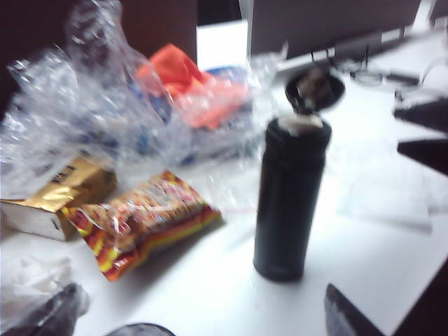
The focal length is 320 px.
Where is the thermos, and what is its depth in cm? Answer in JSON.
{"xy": [290, 197], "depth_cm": 30.8}
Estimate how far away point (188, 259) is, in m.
0.41
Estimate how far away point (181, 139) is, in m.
0.53
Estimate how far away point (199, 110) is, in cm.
51.9
